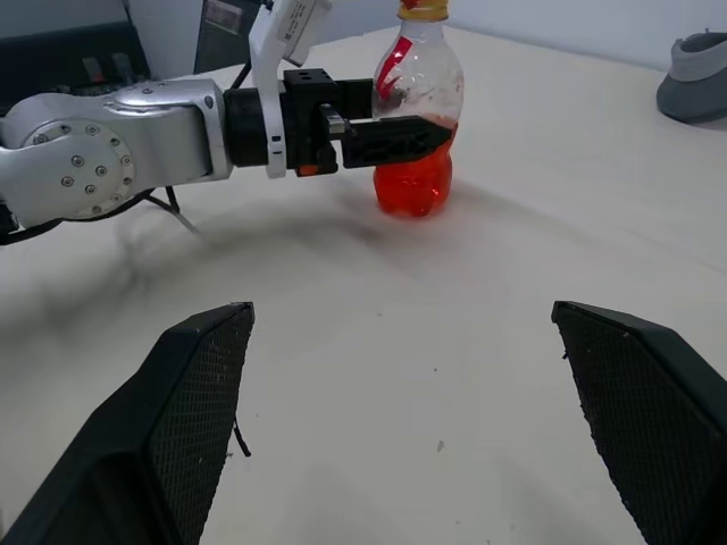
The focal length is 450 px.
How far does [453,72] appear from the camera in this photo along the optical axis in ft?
0.972

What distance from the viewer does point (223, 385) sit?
0.273 feet

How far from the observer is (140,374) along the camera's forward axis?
66 mm

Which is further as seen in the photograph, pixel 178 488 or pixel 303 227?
pixel 303 227

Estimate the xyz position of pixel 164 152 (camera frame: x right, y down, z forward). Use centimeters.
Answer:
(-11.8, -7.3, 27.1)

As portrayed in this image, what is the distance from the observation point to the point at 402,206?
36.4 centimetres

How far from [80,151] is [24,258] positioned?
0.178 metres

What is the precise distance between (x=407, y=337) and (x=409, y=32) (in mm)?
192

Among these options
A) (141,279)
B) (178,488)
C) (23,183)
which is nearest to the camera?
(178,488)

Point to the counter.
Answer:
[453,341]

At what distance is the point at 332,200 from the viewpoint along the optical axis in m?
0.401

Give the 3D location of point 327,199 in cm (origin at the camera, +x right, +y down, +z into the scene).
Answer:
(-2.7, -6.5, 40.2)

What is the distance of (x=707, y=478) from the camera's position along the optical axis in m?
0.061

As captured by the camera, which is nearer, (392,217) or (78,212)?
(78,212)

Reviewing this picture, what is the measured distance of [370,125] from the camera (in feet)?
0.942

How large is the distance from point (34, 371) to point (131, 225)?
15.3 centimetres

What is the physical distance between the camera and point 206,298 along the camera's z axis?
32.1 centimetres

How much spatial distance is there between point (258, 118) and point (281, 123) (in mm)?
15
